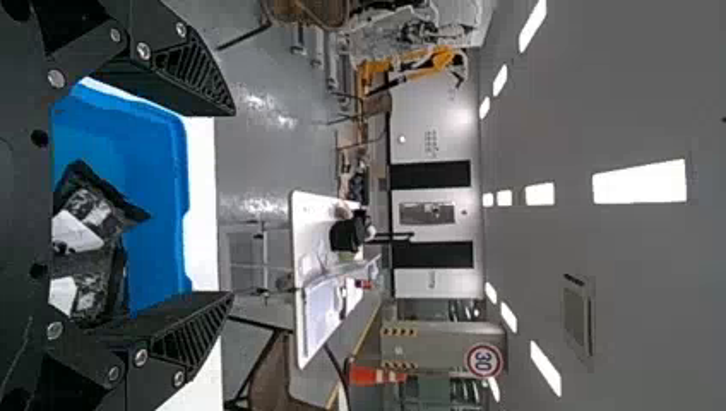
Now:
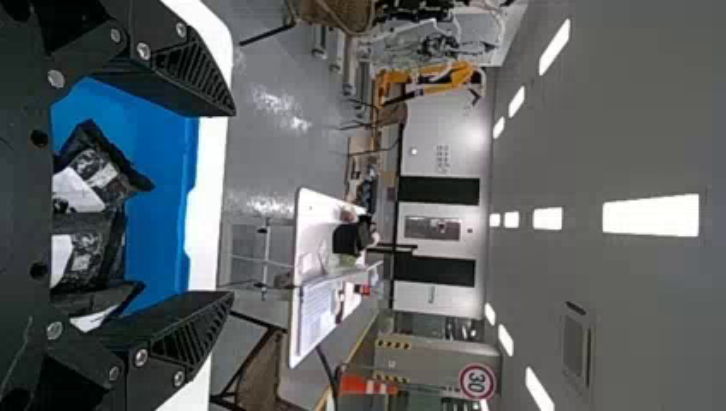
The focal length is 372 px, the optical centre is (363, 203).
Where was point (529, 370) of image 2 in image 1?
[534, 344]
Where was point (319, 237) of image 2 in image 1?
[316, 237]
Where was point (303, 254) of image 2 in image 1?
[302, 256]
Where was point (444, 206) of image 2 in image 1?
[436, 190]
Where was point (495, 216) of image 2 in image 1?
[488, 196]
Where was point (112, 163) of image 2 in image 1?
[105, 199]
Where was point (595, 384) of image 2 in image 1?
[598, 352]
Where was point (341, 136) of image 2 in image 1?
[328, 131]
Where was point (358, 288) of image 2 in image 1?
[359, 283]
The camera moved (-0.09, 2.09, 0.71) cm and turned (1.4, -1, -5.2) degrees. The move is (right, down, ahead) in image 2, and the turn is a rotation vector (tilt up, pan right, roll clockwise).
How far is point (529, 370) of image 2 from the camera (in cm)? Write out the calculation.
Same point in image 1: (534, 344)
Lens distortion: small
With the camera's turn undone = (534, 344) rotated by (-1.4, 1, 5.2) degrees = (530, 371)
Parallax in x = 530 - 529 = 1 px, too small to triangulate
Depth ≈ 535.3 cm
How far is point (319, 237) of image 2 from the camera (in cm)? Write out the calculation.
Same point in image 1: (316, 237)
Lens distortion: small
With the camera's turn undone = (316, 237) rotated by (-1.4, 1, 5.2) degrees = (319, 242)
Parallax in y = 242 - 237 = 5 px, too small to triangulate
Depth ≈ 143.8 cm
